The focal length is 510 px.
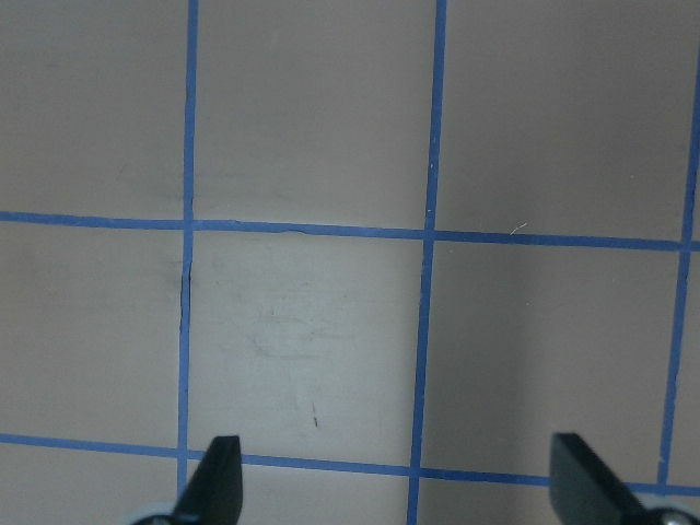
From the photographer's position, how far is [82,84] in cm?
50.8

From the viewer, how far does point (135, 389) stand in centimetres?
52.6

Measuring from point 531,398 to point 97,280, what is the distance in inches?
17.86

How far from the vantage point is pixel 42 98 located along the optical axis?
513 millimetres

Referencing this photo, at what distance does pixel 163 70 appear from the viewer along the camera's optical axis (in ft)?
1.65

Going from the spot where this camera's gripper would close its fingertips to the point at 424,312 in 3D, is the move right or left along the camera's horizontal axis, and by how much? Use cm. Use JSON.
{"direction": "right", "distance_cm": 5.7}

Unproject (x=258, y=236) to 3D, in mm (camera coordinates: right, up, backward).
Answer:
(-96, 25, -506)

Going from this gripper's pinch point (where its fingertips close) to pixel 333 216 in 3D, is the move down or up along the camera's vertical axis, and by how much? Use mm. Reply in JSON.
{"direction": "up", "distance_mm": 104}

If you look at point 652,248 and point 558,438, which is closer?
point 558,438

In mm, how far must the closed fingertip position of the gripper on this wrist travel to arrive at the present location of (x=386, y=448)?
375

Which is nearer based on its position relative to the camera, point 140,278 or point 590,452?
point 590,452

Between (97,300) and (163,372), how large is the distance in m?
0.10

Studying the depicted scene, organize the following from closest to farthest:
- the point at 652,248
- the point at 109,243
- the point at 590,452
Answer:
1. the point at 590,452
2. the point at 652,248
3. the point at 109,243

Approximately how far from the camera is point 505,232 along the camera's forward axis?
48.9 centimetres

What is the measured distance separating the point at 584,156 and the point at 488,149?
90 millimetres

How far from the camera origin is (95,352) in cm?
52.7

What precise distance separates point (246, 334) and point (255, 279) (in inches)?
2.24

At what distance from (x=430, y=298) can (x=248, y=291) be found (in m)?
0.18

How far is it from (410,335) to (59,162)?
1.305 ft

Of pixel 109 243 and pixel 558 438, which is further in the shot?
pixel 109 243

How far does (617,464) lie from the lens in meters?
0.50

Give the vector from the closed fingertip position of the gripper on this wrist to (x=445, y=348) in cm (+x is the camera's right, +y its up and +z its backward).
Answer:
(7.8, -2.7, -34.0)

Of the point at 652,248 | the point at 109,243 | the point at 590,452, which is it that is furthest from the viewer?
the point at 109,243

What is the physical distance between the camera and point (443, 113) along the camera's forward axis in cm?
48.6

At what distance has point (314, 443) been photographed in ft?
1.69

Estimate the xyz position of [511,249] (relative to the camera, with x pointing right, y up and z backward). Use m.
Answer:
(0.151, 0.011, -0.489)

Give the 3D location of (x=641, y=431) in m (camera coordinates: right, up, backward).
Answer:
(0.279, -0.166, -0.492)
